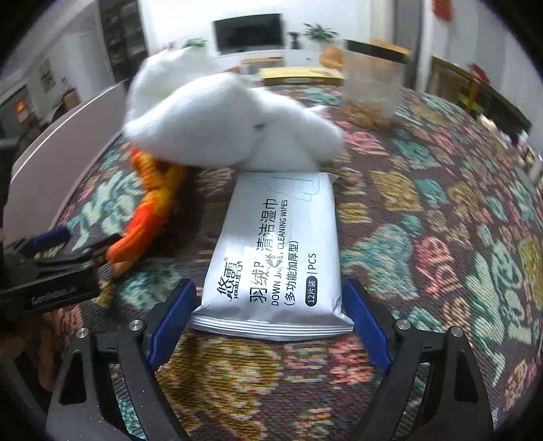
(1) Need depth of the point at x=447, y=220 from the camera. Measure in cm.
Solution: 14.0
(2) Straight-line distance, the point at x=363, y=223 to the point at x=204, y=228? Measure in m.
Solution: 0.118
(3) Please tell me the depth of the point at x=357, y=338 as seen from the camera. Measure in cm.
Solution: 9.3
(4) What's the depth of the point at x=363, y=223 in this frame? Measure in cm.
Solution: 14.7
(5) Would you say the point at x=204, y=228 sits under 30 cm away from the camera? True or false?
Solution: True.
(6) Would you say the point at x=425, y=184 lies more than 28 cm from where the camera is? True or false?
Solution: False.
